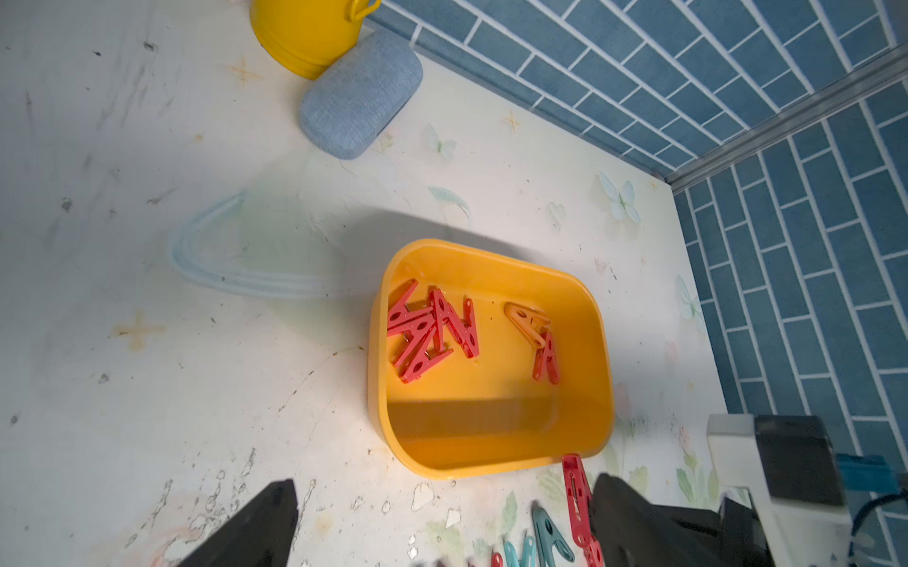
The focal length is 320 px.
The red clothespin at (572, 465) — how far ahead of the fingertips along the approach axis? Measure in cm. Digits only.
11.3

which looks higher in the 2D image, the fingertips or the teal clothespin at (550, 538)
the fingertips

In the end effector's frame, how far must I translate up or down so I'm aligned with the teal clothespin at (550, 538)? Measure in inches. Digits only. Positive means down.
+9.5

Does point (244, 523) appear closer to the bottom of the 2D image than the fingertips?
yes

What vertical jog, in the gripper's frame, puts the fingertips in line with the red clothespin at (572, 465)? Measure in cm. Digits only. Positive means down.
+14.2

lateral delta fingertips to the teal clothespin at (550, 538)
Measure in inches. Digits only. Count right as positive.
+4.0

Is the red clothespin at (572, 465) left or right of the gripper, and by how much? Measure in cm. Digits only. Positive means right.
+10.5

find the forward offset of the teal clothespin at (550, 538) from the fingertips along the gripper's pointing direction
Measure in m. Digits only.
0.115

